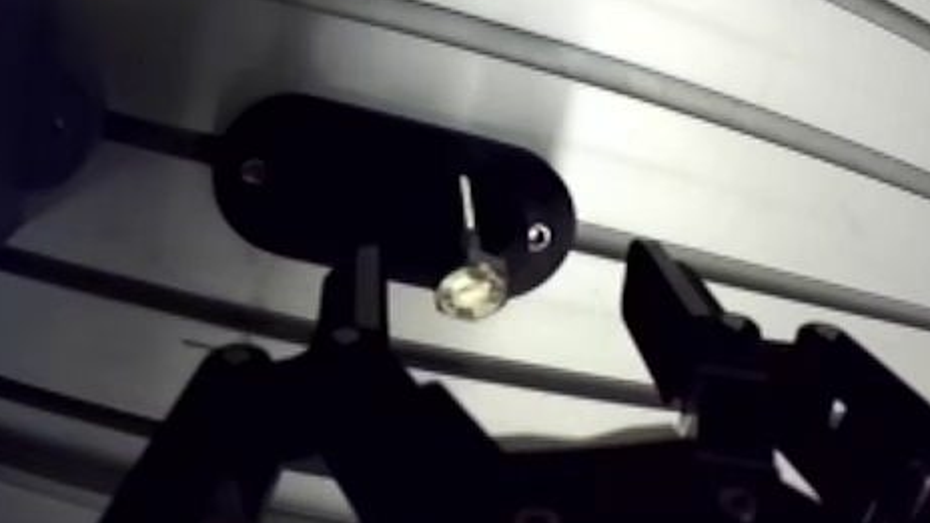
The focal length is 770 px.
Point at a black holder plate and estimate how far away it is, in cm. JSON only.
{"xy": [339, 173], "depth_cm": 20.9}
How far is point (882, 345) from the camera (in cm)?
24.8
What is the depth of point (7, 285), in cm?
22.6
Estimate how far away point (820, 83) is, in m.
0.216
